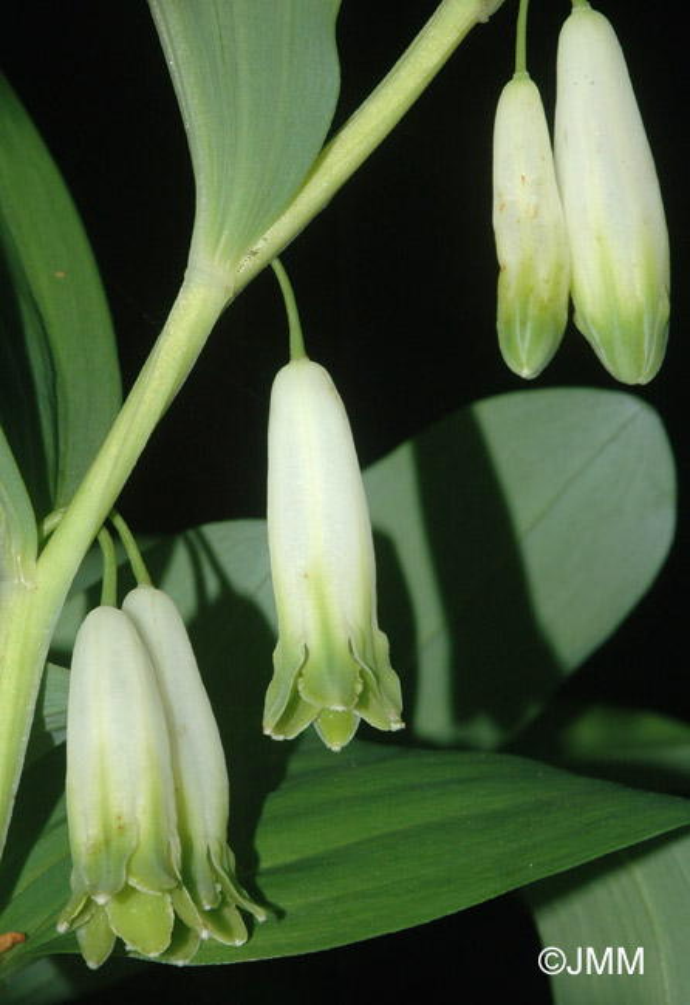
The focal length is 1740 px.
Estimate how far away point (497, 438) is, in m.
0.174
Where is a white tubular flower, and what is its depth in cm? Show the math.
Location: (321, 571)
Endpoints: (302, 357), (339, 747)
Apparent span = √((339 − 302)² + (747 − 357)²) = 392 px
True span ≈ 2.8 cm
Distance = focal length × true span / apparent span = 1740 × 2.8 / 392 = 12.4 cm
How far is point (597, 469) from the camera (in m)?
0.175
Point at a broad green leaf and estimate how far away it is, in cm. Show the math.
Location: (478, 552)
Endpoints: (61, 659), (673, 492)
Apparent span = √((673 − 61)² + (659 − 492)²) = 634 px
True span ≈ 6.5 cm
Distance = focal length × true span / apparent span = 1740 × 6.5 / 634 = 17.8 cm
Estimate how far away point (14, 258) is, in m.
0.139
